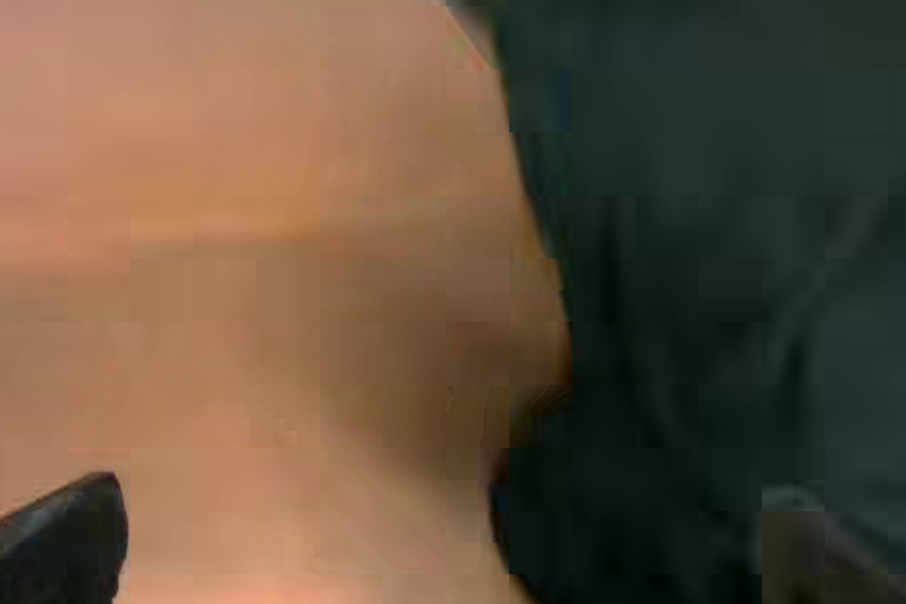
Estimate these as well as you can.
Q1. What is the projected distance from the fingertips to the black garment near 794,103 along the approach direction in m? Format: JSON
A1. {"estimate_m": 0.250}

Q2. Looking through the gripper camera, what's the vertical distance between the gripper's aim line and the black garment near 794,103 in m? Format: JSON Count down as positive.
A2. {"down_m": -0.028}

Q3. Tell me whether the black garment near 794,103 is left or right of the end effector. Format: JSON
A3. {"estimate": "right"}

